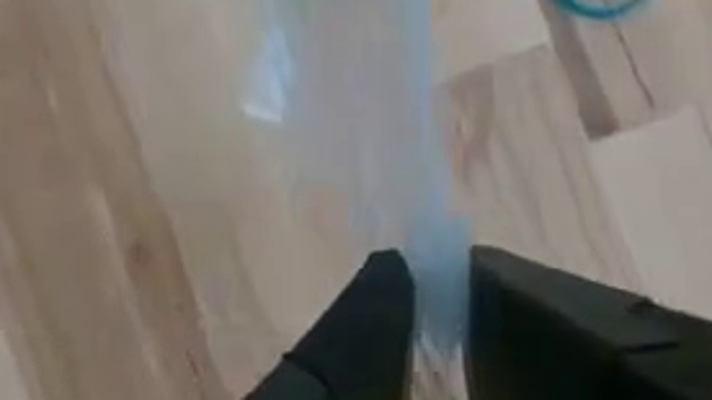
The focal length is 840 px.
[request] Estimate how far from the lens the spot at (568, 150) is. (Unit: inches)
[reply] Maybe 9.3 in.
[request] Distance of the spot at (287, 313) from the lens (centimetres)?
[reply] Somewhere near 23.6 cm.
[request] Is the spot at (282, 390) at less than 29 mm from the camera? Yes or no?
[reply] No
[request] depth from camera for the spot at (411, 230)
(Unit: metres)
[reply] Somewhere near 0.237 m.
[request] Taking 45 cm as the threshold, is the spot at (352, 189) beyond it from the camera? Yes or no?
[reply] No
